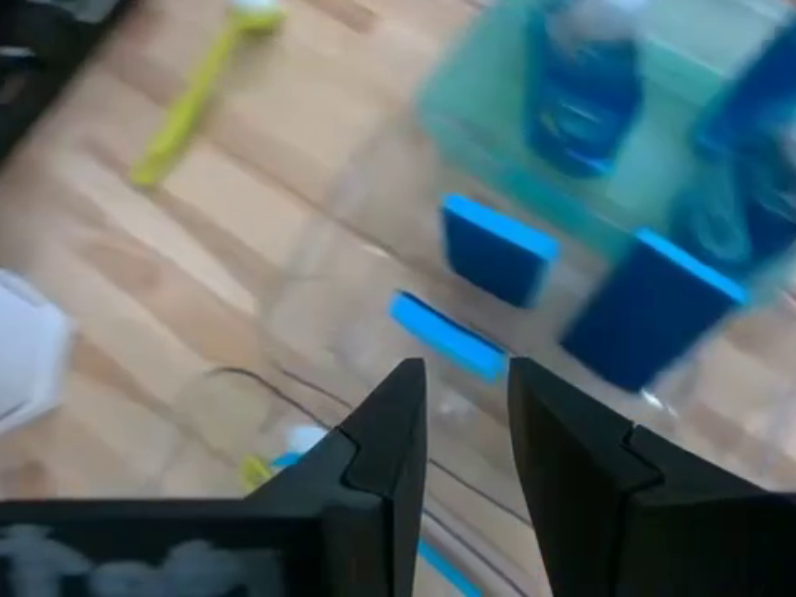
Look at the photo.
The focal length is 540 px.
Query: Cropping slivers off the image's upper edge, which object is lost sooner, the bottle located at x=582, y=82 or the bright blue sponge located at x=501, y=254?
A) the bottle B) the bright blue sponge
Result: A)
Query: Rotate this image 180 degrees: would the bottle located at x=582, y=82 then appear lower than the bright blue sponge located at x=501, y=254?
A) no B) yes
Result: B)
